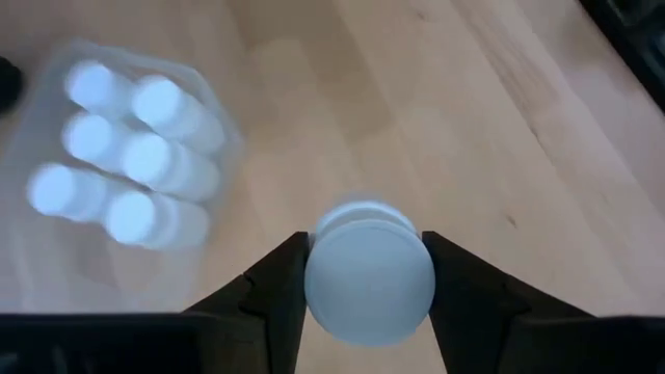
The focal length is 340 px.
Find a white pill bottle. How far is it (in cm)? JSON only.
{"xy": [369, 279], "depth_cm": 8.5}
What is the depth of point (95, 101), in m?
0.253
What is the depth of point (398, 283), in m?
0.085
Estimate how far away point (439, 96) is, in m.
0.281
